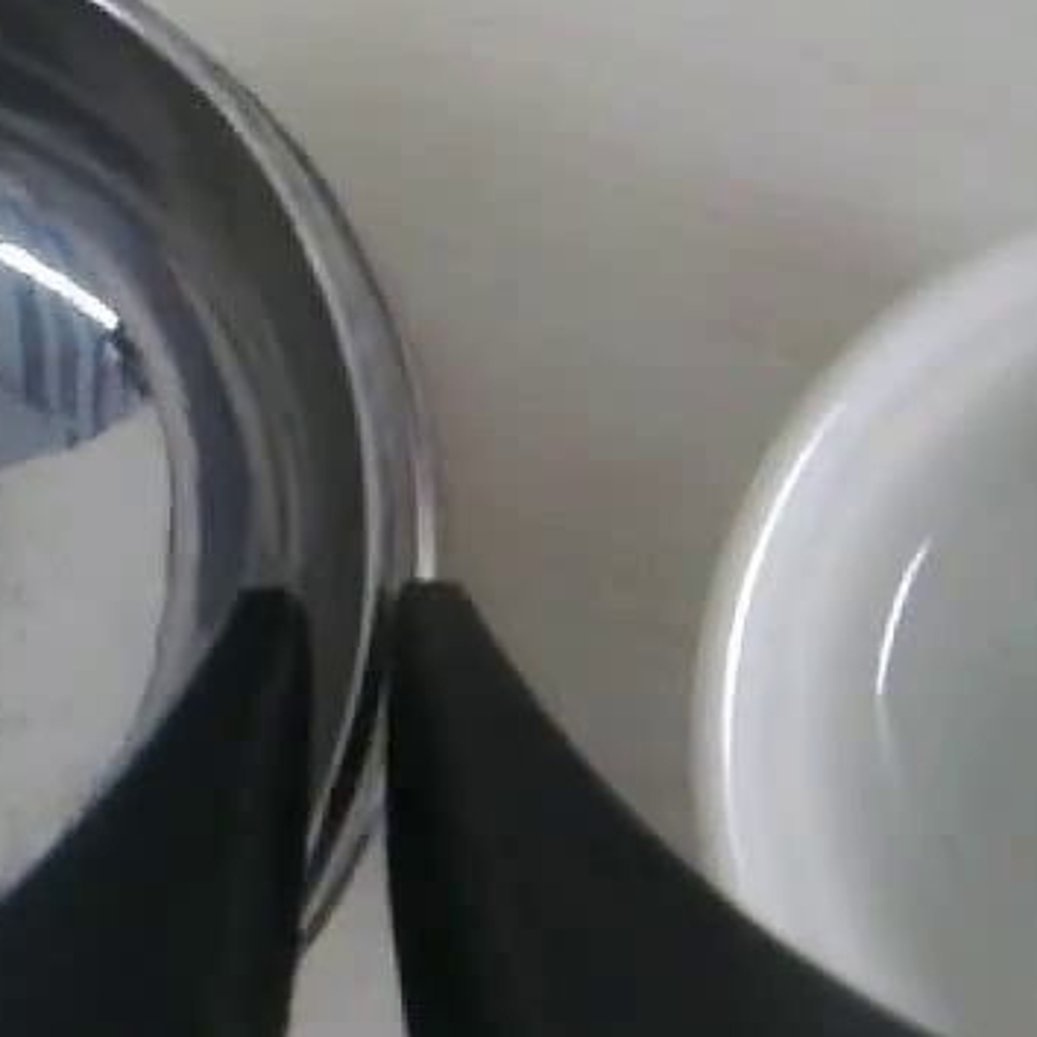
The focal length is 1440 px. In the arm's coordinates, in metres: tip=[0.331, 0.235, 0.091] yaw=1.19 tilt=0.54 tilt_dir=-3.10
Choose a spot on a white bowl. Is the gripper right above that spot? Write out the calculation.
White bowl: pixel (1029, 628)
Going straight down, the gripper lands at: (484, 613)
Error right in the picture ~ 0.073 m
Error up in the picture ~ 0.001 m
Picture right, in the arm's axes = (cos(yaw), sin(yaw)) = (cos(1.19), sin(1.19)) = (0.372, 0.928)
Picture up, in the arm's axes = (-sin(yaw), cos(yaw)) = (-0.928, 0.372)
Move = error right * picture right + error up * picture up = 0.073 * (0.372, 0.928) + 0.001 * (-0.928, 0.372) = (0.026, 0.068) m
New position = tip + move = (0.331, 0.235) + (0.026, 0.068) = (0.357, 0.303) m
Distance to move = sqrt(0.026**2 + 0.068**2) = 0.073 m
Lined up (within 0.02 m)? 0.073 >= 0.02, so no
